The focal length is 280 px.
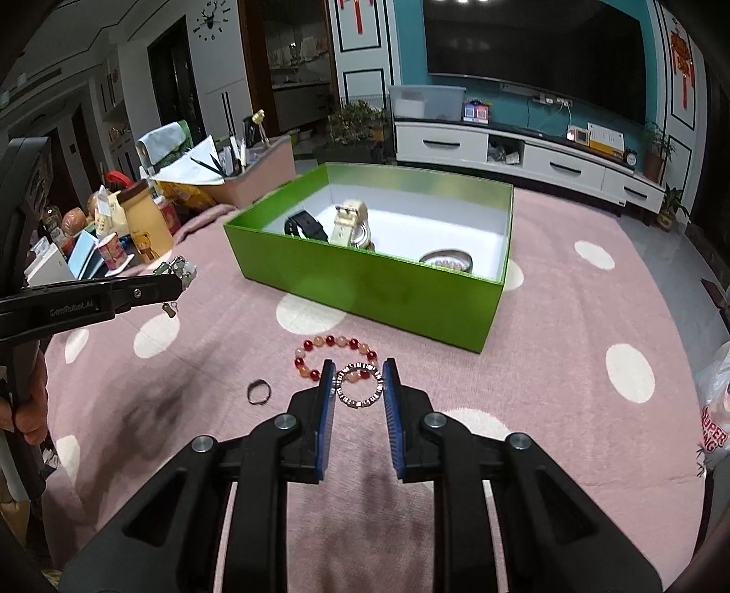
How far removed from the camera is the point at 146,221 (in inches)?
13.70

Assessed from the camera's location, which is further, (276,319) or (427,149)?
(427,149)

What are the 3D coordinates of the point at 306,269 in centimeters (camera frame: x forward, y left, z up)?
(24.8, 4.8, 2.4)

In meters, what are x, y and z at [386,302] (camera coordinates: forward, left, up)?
(0.226, -0.021, -0.005)

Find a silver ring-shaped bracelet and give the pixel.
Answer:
(359, 384)

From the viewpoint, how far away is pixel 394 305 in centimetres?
22.4

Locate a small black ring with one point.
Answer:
[259,392]

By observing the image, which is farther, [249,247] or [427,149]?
[427,149]

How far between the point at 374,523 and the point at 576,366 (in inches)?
7.99

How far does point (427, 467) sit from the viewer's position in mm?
60

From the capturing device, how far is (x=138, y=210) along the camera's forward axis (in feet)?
1.089

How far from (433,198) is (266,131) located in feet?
8.790

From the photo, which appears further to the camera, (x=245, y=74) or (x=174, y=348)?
(x=245, y=74)

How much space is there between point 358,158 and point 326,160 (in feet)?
0.722

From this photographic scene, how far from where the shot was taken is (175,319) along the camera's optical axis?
0.906ft

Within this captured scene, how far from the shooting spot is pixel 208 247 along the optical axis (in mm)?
394

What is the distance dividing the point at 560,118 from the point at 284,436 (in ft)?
7.376

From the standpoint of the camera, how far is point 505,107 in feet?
4.707

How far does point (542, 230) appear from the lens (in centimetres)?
34.8
